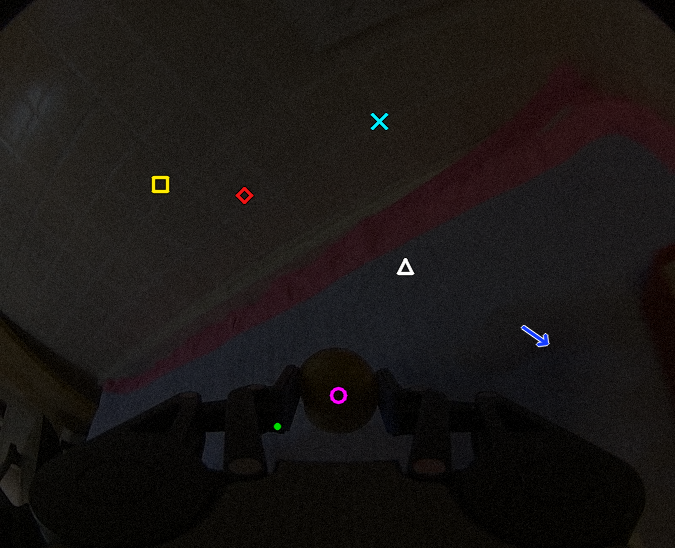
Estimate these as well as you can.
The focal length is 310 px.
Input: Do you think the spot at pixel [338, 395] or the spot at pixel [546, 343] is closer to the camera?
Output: the spot at pixel [338, 395]
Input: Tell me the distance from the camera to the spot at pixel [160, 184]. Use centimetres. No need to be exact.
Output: about 31 cm
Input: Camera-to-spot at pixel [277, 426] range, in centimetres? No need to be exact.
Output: about 10 cm
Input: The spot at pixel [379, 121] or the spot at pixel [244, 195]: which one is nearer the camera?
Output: the spot at pixel [379, 121]
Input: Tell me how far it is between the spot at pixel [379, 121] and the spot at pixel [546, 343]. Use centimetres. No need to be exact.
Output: about 26 cm
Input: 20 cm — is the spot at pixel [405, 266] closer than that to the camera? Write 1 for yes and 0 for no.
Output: 0
